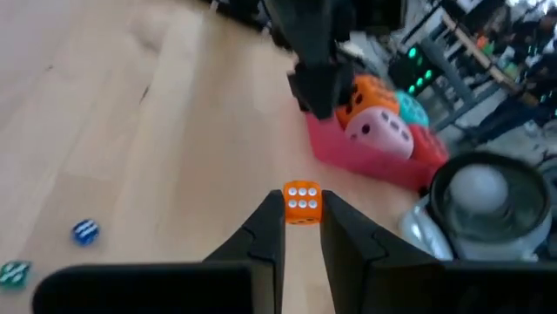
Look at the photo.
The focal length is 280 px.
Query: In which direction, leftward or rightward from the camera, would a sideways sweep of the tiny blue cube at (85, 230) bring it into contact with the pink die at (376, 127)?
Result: rightward
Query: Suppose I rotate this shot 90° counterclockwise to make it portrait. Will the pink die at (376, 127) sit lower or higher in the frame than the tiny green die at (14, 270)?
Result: higher
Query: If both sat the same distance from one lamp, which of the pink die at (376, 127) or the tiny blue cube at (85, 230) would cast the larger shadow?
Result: the pink die
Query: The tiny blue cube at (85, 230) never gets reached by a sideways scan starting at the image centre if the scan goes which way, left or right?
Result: right
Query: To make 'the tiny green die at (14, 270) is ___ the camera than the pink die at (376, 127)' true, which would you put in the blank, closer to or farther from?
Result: closer to
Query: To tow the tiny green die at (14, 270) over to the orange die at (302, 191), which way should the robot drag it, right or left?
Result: right
